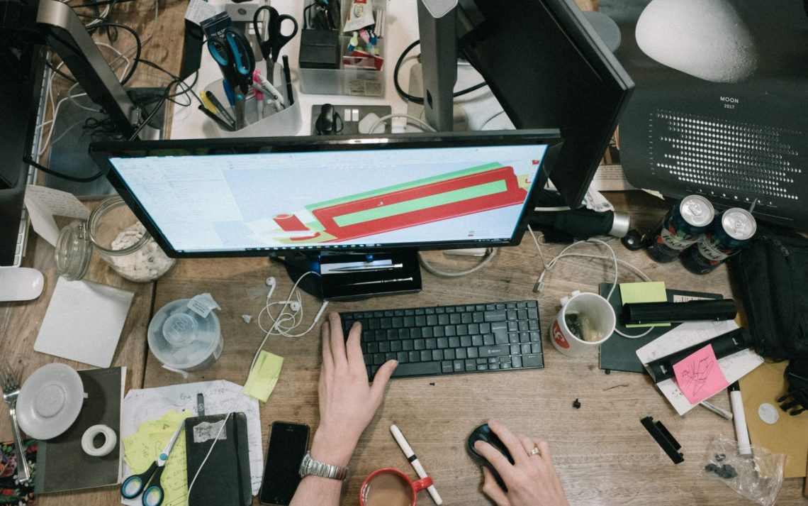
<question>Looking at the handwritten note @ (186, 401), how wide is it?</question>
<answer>8.5 inches</answer>
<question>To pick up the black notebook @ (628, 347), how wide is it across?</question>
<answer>6.4 inches</answer>
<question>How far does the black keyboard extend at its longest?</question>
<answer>12.6 inches</answer>
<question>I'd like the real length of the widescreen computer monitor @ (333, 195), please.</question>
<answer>22.7 inches</answer>
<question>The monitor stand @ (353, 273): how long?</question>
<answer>10.1 inches</answer>
